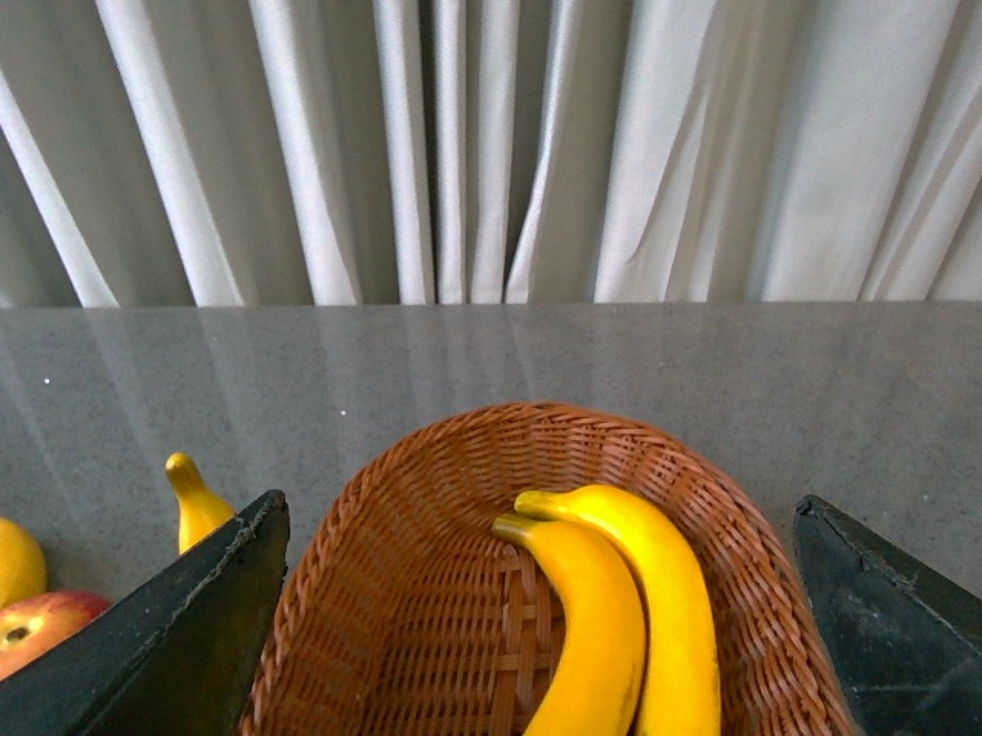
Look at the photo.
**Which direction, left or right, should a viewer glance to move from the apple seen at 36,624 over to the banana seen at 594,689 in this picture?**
Right

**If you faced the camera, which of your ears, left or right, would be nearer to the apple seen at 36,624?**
Right

